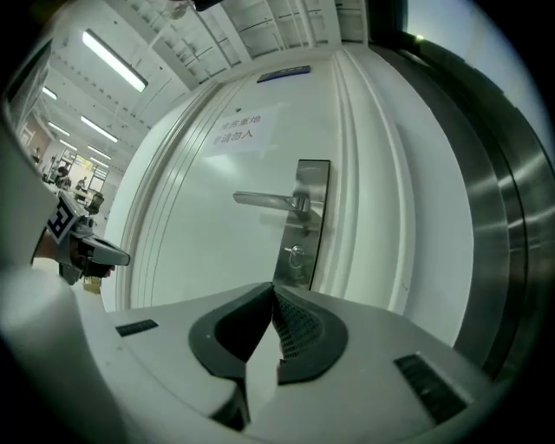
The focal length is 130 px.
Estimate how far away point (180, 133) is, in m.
0.57
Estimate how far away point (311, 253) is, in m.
0.22
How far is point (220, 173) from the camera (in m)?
0.36
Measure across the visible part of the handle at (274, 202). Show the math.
True span ≈ 13.0 cm
Opposite edges: (234, 199), (310, 205)
Span in pixels = √((310 - 234)² + (205 - 199)²) = 76 px
